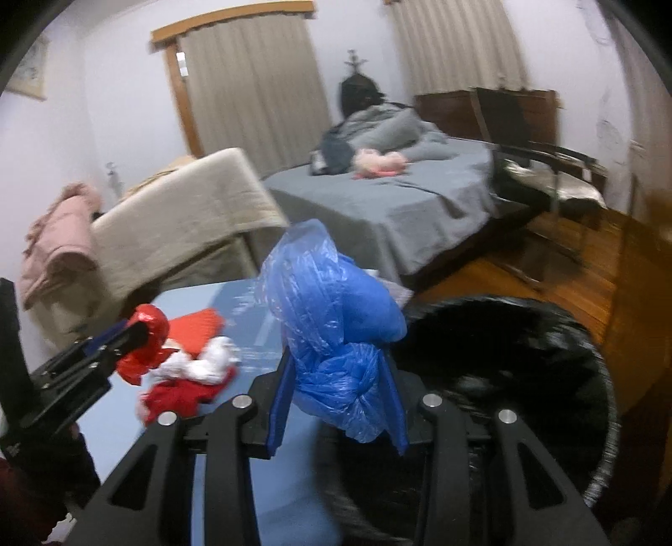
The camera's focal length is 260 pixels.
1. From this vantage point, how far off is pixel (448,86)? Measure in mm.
1965
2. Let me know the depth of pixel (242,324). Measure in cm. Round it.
43
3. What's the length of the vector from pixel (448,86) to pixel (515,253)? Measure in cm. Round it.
212
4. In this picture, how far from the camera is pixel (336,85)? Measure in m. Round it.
2.45
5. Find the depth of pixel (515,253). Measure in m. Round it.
1.22
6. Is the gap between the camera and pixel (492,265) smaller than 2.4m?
yes
